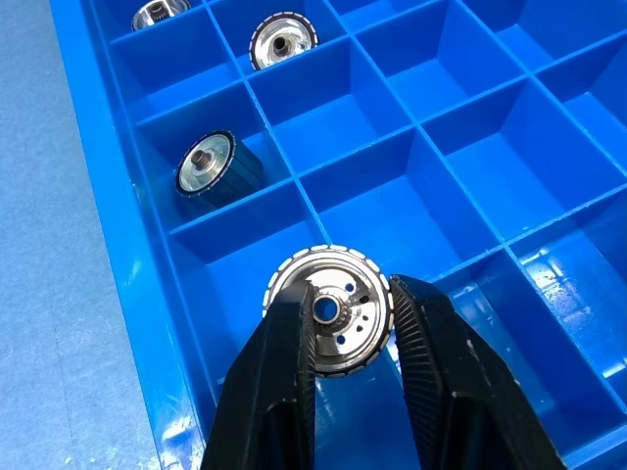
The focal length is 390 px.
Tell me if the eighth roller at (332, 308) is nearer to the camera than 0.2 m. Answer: Yes
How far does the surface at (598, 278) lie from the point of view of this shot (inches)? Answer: 6.2 in
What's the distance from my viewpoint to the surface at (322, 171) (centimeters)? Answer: 15.3 cm
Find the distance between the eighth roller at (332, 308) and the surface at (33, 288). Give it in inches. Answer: 6.8 in
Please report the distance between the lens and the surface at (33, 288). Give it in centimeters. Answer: 19.6 cm
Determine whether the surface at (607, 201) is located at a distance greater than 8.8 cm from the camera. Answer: Yes
